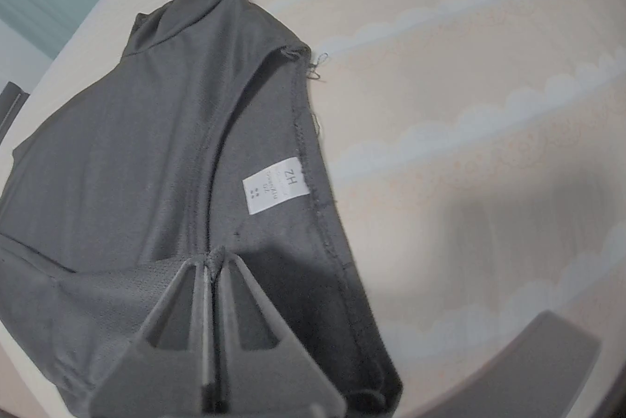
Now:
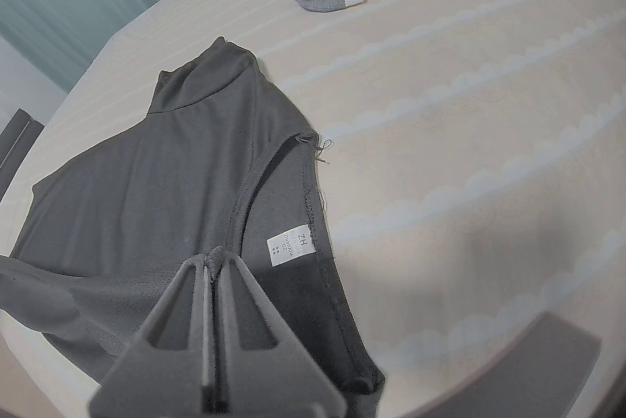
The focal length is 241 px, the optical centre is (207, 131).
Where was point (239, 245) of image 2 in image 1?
[209, 188]
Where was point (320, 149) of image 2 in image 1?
[314, 66]
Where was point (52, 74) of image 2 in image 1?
[39, 43]
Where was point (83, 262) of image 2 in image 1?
[48, 221]
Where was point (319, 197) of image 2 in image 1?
[314, 122]
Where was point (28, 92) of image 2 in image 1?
[16, 64]
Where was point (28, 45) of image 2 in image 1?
[15, 15]
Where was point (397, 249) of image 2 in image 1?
[425, 188]
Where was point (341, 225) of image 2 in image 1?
[345, 157]
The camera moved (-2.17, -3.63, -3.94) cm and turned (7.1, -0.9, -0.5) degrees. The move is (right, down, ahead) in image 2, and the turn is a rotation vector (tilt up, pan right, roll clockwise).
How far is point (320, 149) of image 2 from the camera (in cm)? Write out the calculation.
Same point in image 1: (314, 66)
Lens distortion: too large to triangulate
Depth by eye ~ 18.2 cm
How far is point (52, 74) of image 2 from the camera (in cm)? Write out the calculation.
Same point in image 1: (39, 43)
Lens distortion: too large to triangulate
Depth by eye ~ 222.2 cm
